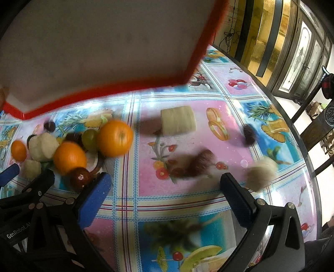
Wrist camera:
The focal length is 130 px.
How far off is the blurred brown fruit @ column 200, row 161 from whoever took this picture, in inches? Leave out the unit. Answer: 4.2
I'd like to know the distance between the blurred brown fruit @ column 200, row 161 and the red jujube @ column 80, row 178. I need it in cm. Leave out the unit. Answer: 10.4
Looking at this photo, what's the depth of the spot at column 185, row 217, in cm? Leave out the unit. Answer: 9.3
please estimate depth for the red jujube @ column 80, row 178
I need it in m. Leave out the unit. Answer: 0.086
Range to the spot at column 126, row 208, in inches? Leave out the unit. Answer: 3.8
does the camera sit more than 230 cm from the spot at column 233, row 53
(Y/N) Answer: N
